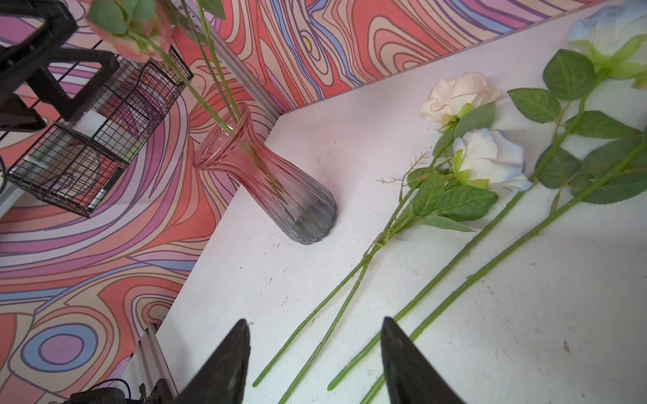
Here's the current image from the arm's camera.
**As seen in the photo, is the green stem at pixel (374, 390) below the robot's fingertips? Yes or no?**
Yes.

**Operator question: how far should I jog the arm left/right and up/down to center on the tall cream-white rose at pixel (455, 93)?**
That's 20 cm to the right and 7 cm up.

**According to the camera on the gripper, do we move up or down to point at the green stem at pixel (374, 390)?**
It has to go down to point at the green stem at pixel (374, 390).

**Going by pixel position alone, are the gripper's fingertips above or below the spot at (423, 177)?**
In the photo, the gripper's fingertips are below the spot at (423, 177).

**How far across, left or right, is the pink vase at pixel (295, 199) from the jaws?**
Should be 2 cm to the left.

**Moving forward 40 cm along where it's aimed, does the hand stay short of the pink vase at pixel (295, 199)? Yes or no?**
No.

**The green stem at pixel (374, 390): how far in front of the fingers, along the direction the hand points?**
6 cm in the pointing direction.

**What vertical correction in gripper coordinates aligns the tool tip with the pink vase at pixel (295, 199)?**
The gripper's vertical error to the pink vase at pixel (295, 199), expressed in its own frame, is 6 cm down.

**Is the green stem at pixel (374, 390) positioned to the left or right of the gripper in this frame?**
Right, that's it.

